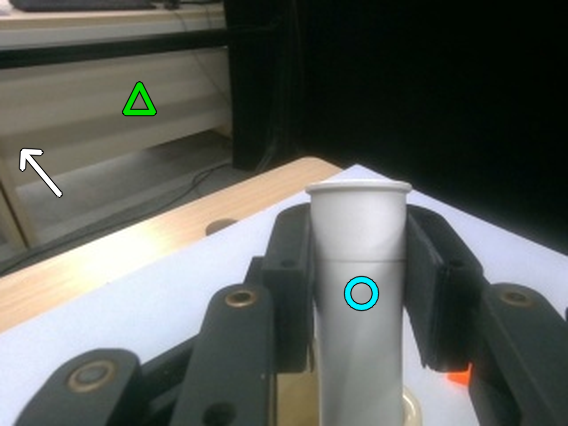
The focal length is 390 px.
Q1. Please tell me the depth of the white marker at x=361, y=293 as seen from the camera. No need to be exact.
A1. Approximately 8 cm.

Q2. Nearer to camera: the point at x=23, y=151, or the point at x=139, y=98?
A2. The point at x=23, y=151 is closer.

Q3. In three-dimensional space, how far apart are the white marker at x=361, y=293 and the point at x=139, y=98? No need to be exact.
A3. Around 162 cm, point to point.

